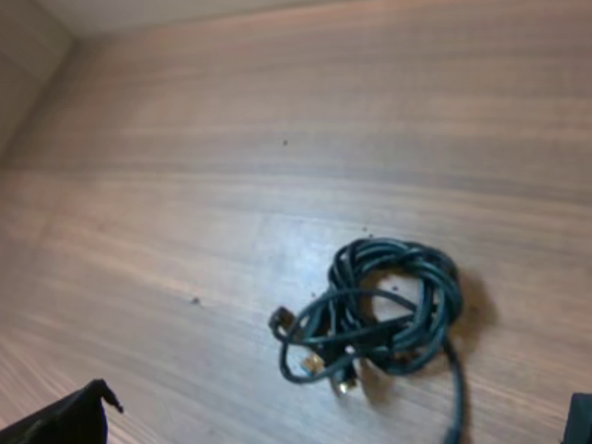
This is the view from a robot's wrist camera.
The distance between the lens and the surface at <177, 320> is 486mm.
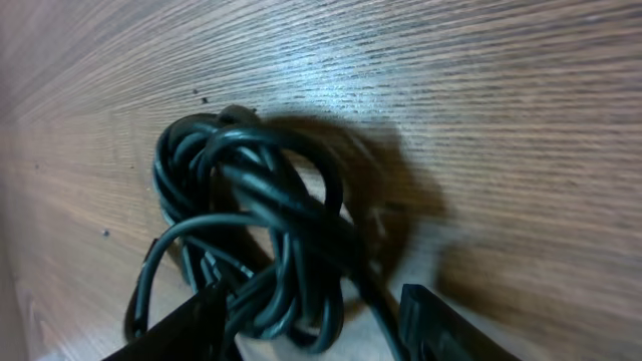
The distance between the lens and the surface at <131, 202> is 234mm.
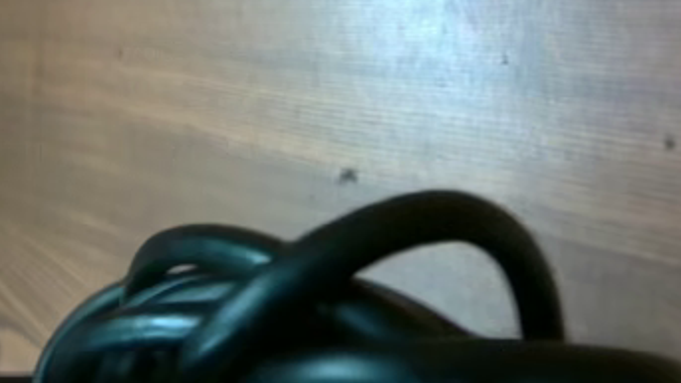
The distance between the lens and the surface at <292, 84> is 332mm.
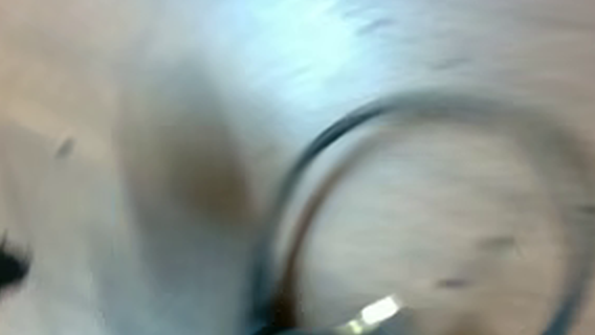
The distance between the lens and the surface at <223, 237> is 312mm.
